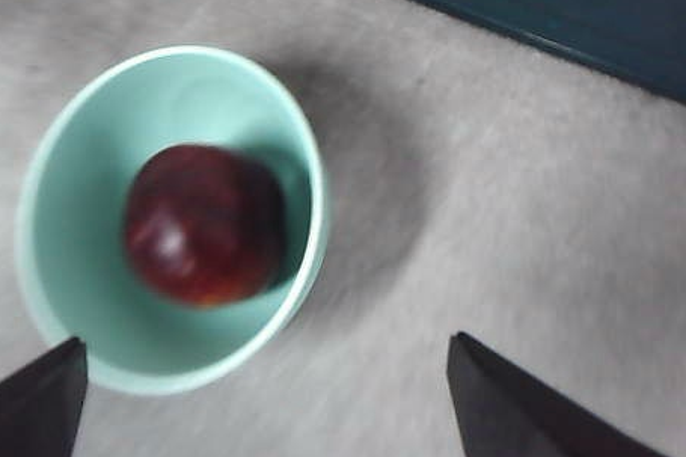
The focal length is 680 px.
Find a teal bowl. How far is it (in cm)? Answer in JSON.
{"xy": [189, 94], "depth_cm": 26.7}
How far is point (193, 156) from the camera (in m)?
0.241
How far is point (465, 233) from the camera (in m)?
0.250
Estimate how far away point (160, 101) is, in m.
0.269
